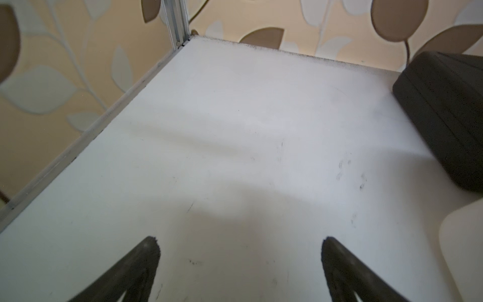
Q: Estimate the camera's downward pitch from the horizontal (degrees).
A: 53
